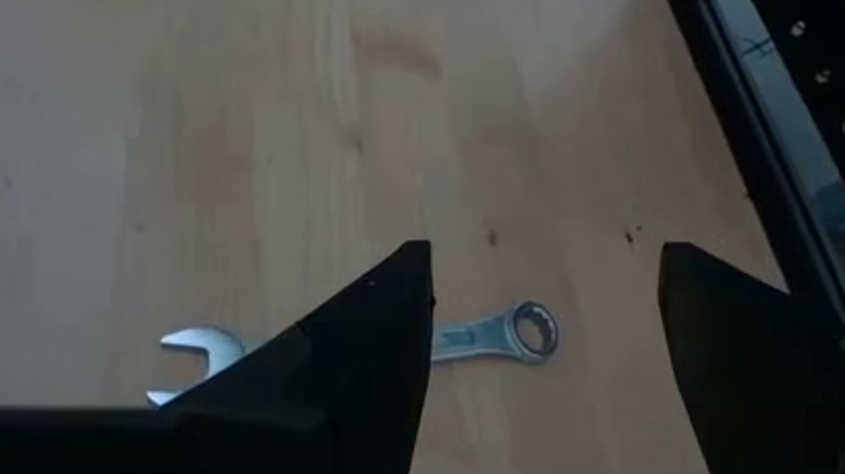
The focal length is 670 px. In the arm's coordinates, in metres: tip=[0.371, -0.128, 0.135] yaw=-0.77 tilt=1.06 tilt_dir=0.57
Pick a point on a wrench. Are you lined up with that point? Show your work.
Wrench: at (479, 338)
Spot straight below the gripper: (340, 459)
Offset right in the image ≈ 0.047 m
Offset up in the image ≈ 0.047 m
Image right, in the arm's axes = (cos(yaw), sin(yaw)) = (cos(-0.77), sin(-0.77)) = (0.718, -0.696)
Image up, in the arm's axes = (-sin(yaw), cos(yaw)) = (0.696, 0.718)
Move = offset right × image right + offset up × image up = 0.047 × (0.718, -0.696) + 0.047 × (0.696, 0.718) = (0.066, 0.001) m
New position = tip + move = (0.371, -0.128) + (0.066, 0.001) = (0.437, -0.127) m
Distance to move = √(0.066² + 0.001²) = 0.066 m
Lined up (within 0.02 m)? 0.066 ≥ 0.02, so no
